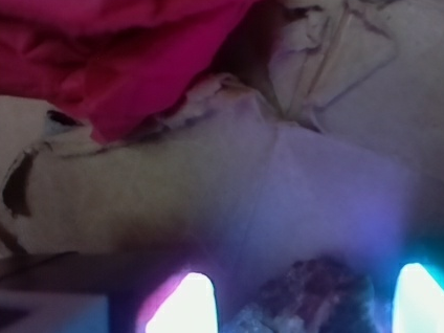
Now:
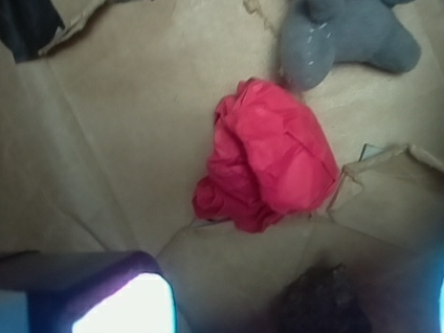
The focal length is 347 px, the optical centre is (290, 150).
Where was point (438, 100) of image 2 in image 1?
out of view
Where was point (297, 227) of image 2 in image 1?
[238, 144]
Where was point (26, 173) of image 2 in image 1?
out of view
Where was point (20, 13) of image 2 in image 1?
out of view
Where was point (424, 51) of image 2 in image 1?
out of view
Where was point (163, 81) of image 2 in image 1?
out of view
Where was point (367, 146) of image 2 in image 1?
out of view
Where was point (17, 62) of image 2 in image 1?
out of view
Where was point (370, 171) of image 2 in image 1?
out of view
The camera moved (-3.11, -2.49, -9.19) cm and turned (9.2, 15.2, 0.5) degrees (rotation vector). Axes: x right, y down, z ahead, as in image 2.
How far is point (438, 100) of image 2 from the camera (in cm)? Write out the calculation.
In image 1: out of view, so can't triangulate
Depth ≈ 15.5 cm
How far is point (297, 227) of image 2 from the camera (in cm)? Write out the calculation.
In image 1: (238, 144)
Lens distortion: small
With the camera's turn undone = (238, 144) rotated by (-9.2, -15.2, -0.5) degrees = (136, 203)
Parallax in x = 136 − 297 = -161 px
Pixels from centre = 136 − 290 = -154 px
Depth = (focal length × move right − pixels from centre × move ahead) / parallax = (347 × (-3.11) − (-154) × (-9.19)) / (-161) = (-1079.17 − 1415.26) / (-161) = -2494.43 / (-161) = 15.5 cm
